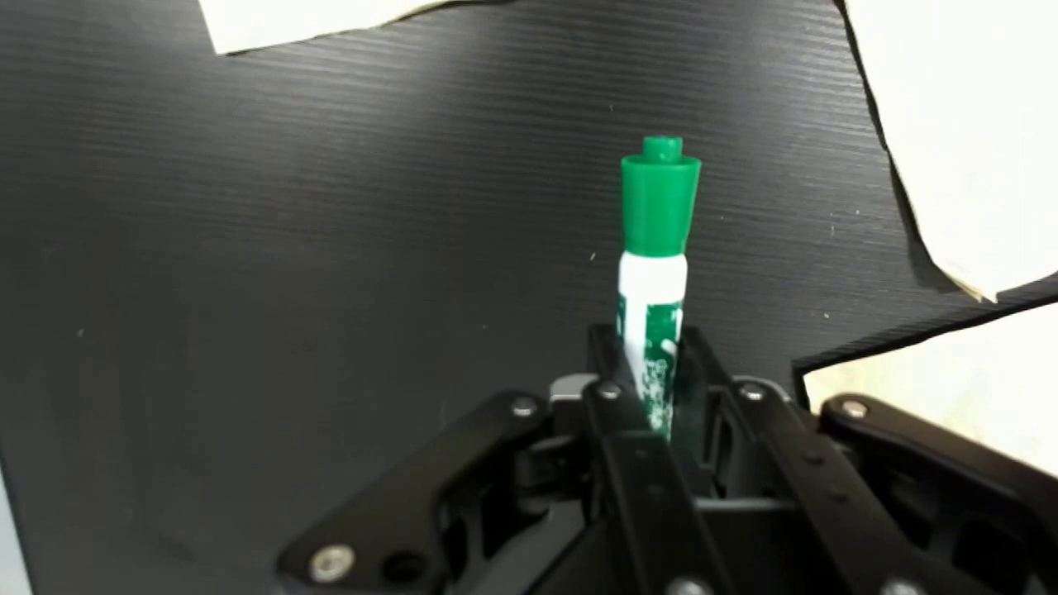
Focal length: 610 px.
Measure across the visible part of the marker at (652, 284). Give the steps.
Actual size ~ 1.6 cm
Edges: (619, 281), (685, 288)
Size in the image = sqrt((685 - 619)**2 + (288 - 281)**2) = 66 px
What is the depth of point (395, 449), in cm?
29.9
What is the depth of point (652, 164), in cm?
13.2
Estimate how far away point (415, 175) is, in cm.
24.6
